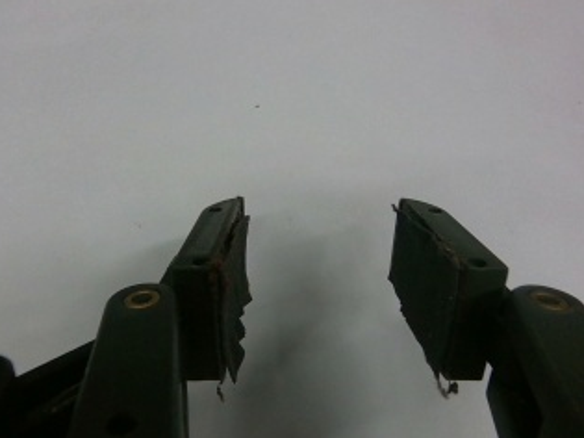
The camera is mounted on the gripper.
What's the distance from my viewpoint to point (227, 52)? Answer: ~18.4 centimetres
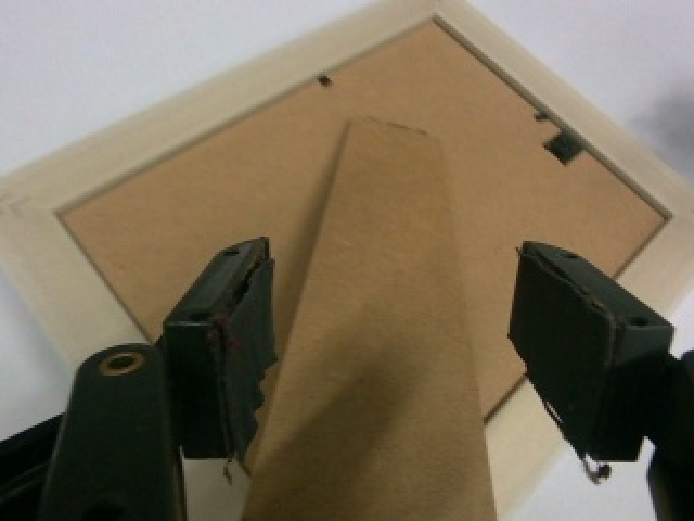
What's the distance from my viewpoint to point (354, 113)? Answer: ~21.6 centimetres
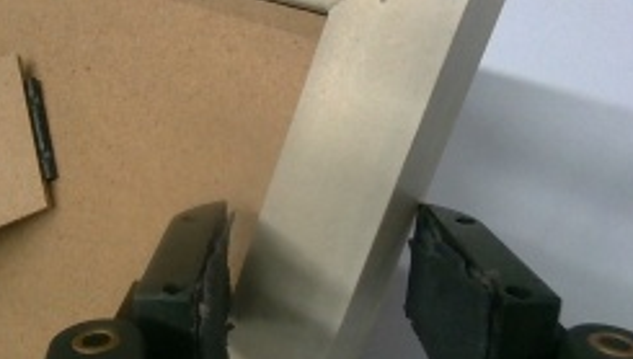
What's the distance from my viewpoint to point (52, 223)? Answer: ~14.9 centimetres
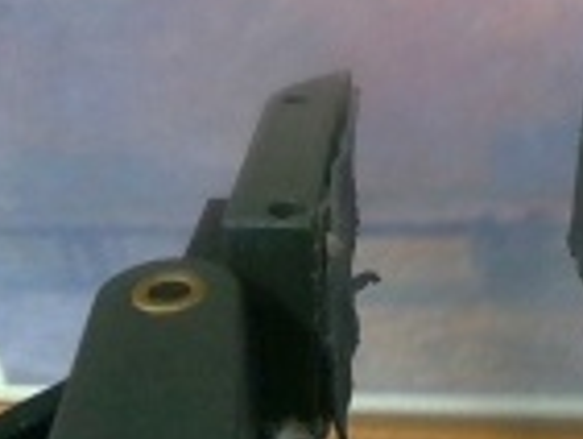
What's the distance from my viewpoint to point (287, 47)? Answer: ~13.5 centimetres
